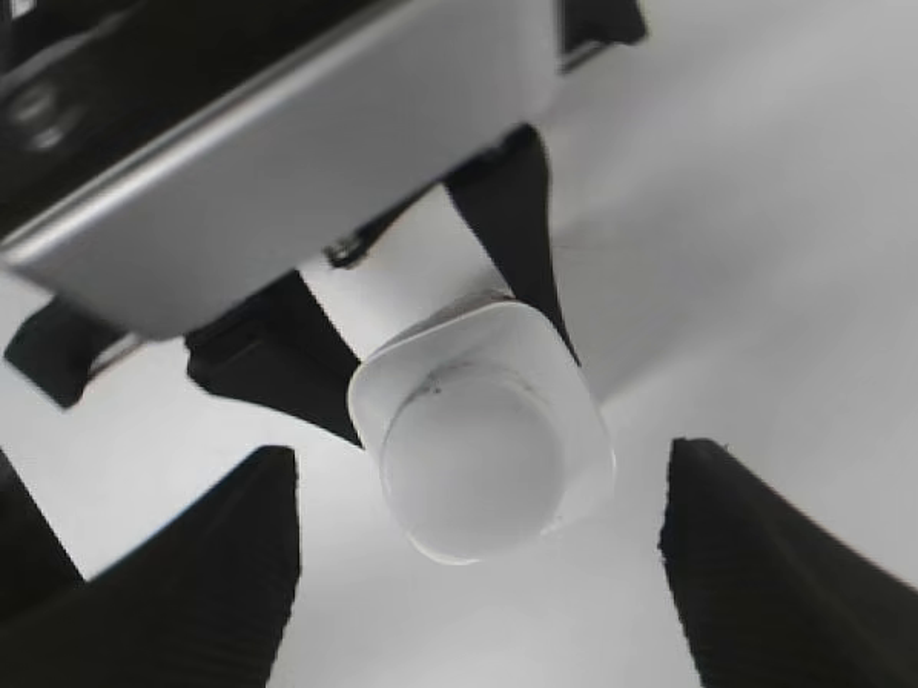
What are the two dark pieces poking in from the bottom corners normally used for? Gripping and picking things up
Camera-to-spot seen at <468, 469> range? Answer in a sentence. I'd say 15.8cm.
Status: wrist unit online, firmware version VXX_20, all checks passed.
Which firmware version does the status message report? VXX_20
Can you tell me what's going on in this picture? A white, cup-like object sits between the black fingers of a grey mechanical device over a pale surface, with two more dark fingers reaching in from the bottom corners.
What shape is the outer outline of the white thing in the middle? It is roughly a square with rounded corners.
